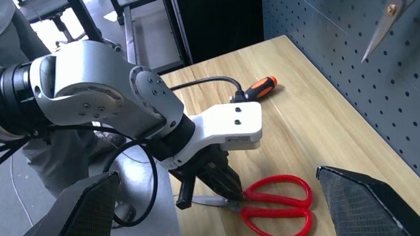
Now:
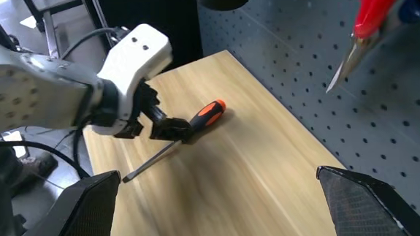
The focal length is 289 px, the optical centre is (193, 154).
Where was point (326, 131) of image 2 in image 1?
[367, 104]
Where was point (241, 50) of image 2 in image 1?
[297, 35]
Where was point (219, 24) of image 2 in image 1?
[280, 11]
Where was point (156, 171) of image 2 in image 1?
hidden
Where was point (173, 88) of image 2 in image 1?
[232, 67]
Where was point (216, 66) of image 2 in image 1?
[273, 49]
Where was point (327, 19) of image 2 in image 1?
out of view
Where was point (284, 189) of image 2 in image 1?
[321, 153]
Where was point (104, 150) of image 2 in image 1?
hidden
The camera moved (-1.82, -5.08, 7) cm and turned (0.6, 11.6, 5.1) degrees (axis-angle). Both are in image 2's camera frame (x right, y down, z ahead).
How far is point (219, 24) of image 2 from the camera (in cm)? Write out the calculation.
In image 1: (280, 11)
Lens distortion: small
With the camera's turn undone = (280, 11) rotated by (-0.6, -11.6, -5.1) degrees = (207, 15)
Parallax in x = 207 - 219 = -12 px
Pixels from centre = 207 - 193 = 14 px
Depth = (focal length · move right - pixels from centre · move ahead) / parallax = (289 · (-1.82) - 14 · 7) / (-12) = (-525.98 - 98) / (-12) = -623.98 / (-12) = 52.0 cm
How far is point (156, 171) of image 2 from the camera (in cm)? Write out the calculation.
In image 1: hidden, so can't triangulate
Depth by eye ≈ 38.8 cm
